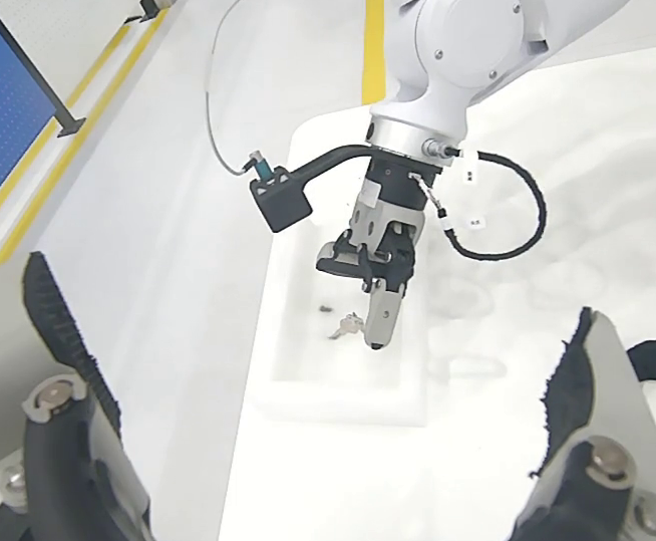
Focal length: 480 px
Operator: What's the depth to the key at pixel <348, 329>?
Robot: It's about 0.50 metres away.
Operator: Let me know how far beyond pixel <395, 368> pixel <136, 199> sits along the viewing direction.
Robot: It's 1.56 metres farther away.
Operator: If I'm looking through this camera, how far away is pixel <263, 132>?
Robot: Around 2.06 metres.
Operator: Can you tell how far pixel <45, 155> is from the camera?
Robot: Somewhere near 2.55 metres.
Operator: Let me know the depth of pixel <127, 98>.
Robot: It's about 2.76 metres away.
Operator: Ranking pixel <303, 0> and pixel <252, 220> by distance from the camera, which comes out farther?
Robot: Pixel <303, 0>, it's more distant.
